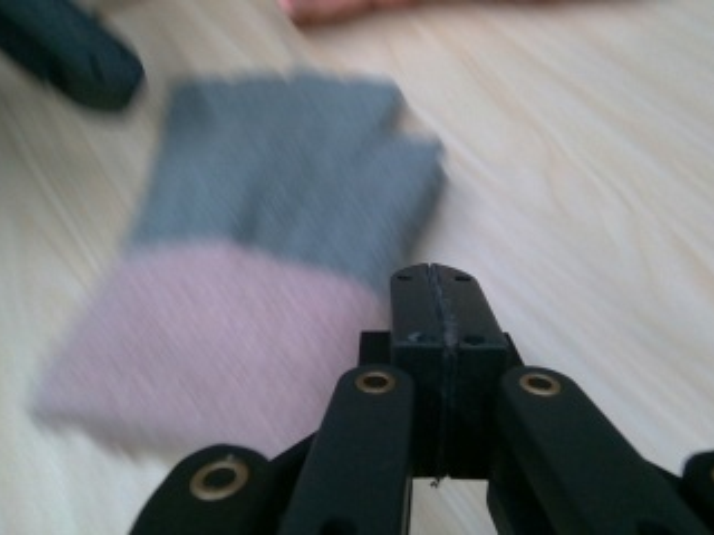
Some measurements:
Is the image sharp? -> No, the picture is rather soft and blurry, especially away from the gripper.
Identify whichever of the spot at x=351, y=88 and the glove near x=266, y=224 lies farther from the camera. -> The spot at x=351, y=88 is further.
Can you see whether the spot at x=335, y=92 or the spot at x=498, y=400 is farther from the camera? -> The spot at x=335, y=92, I'd say.
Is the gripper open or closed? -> Closed
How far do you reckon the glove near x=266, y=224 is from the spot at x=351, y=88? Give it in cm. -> It comes to 7.6 cm.
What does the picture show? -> A closed black gripper is over a pale wood-grain surface with a grey-blue and pink knit fingerless glove on it, and parts of a dark object and a reddish-pink object show at the top edge.
